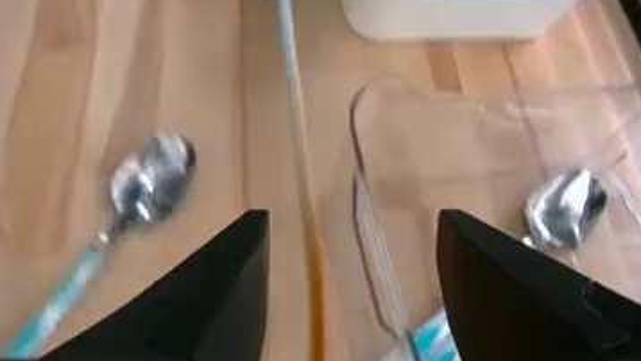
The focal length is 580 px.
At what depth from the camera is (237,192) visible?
0.36m

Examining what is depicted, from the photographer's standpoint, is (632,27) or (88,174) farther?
(632,27)

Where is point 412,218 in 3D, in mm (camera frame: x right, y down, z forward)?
(59, 24, 377)

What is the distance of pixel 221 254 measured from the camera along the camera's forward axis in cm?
8.5

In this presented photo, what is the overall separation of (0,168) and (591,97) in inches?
16.83

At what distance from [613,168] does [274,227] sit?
0.26 metres

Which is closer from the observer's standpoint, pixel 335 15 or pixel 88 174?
pixel 88 174

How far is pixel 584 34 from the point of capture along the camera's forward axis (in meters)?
0.50

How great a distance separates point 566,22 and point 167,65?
34.5cm

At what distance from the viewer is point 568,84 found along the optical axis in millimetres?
467

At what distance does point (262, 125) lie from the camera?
384mm

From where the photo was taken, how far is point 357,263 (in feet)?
1.16

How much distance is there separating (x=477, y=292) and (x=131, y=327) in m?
0.05

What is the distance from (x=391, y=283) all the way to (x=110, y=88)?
0.22 meters

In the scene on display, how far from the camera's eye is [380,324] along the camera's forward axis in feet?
1.11

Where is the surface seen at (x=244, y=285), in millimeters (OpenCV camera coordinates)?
(-10, 14, 79)

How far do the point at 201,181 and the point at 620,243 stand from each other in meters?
0.28

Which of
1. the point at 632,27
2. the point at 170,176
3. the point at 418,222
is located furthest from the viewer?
the point at 632,27

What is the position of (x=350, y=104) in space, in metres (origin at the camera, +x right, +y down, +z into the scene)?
(0.020, -0.054, 0.408)

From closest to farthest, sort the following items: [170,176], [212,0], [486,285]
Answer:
[486,285] → [170,176] → [212,0]

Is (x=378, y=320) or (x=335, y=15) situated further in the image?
(x=335, y=15)

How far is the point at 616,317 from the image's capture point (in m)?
0.07

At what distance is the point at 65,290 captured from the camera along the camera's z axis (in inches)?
11.99
